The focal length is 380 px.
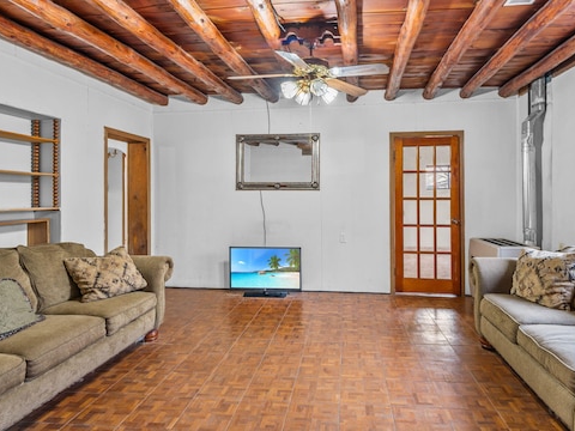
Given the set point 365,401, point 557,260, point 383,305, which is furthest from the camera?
point 383,305

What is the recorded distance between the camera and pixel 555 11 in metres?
2.42

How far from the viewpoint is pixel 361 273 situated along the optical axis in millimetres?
5004

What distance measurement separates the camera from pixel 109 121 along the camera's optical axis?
4.62m

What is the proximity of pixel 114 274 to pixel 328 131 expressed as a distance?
3112 mm

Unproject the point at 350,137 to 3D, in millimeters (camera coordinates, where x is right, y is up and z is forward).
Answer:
(847, 1045, 4977)

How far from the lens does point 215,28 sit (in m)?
3.06

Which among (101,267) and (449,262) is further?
(449,262)

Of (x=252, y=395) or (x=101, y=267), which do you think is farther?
(x=101, y=267)

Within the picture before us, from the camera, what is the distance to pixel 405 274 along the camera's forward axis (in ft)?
16.2

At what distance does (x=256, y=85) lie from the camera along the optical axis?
4361mm

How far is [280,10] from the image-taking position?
9.27ft

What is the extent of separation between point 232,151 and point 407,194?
2452mm

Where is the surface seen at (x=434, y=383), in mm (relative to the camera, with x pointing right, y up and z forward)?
(988, -1131, 2462)

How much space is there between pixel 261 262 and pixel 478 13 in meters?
3.62

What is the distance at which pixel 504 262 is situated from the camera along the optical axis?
313cm

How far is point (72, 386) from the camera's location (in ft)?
8.71

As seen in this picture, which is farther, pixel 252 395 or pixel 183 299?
pixel 183 299

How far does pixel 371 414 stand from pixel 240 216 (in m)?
3.54

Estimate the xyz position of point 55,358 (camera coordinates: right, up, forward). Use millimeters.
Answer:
(-1326, -825, 2298)

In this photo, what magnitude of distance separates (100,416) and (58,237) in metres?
2.28

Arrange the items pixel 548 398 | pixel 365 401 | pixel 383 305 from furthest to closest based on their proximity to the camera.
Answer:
pixel 383 305
pixel 365 401
pixel 548 398

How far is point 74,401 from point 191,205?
10.7 feet
